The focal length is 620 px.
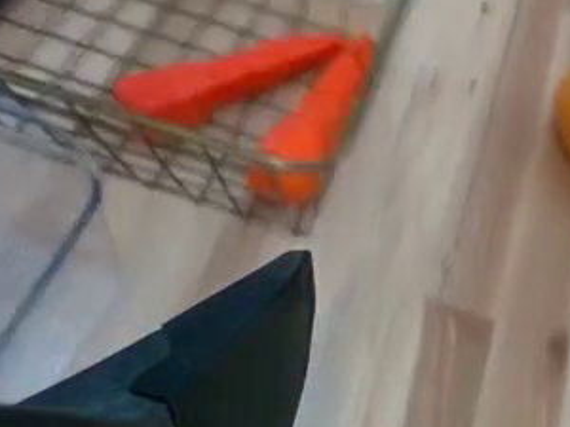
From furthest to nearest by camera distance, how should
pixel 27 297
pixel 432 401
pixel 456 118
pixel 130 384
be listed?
1. pixel 456 118
2. pixel 27 297
3. pixel 432 401
4. pixel 130 384

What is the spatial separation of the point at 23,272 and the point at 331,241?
157 mm

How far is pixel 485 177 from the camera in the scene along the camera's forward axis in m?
0.367

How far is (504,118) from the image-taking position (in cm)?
38.7

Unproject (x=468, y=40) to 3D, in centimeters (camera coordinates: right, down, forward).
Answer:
(13.0, -12.4, 41.8)

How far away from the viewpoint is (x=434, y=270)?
1.120 ft

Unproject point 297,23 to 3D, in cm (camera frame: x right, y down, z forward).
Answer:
(0.9, -13.2, 42.7)

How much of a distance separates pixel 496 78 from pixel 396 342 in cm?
19.9

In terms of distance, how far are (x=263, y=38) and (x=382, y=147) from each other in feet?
0.376

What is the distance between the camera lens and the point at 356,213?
1.178 ft

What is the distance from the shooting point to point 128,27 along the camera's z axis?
0.425 meters

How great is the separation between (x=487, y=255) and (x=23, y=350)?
9.53 inches

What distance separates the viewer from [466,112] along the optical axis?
0.390m

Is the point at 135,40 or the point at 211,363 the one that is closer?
the point at 211,363

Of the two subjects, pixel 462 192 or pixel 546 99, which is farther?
pixel 546 99

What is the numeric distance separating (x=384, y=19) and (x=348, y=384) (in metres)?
0.254

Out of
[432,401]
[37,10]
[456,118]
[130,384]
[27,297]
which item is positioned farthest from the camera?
[37,10]

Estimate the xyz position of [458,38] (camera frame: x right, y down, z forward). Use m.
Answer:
(0.123, -0.125, 0.420)

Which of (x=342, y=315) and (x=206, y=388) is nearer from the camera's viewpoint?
(x=206, y=388)

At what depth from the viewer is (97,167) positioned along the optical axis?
37.7 centimetres

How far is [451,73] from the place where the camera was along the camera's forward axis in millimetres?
405

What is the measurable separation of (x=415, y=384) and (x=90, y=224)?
193mm

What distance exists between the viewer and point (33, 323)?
1.103 ft
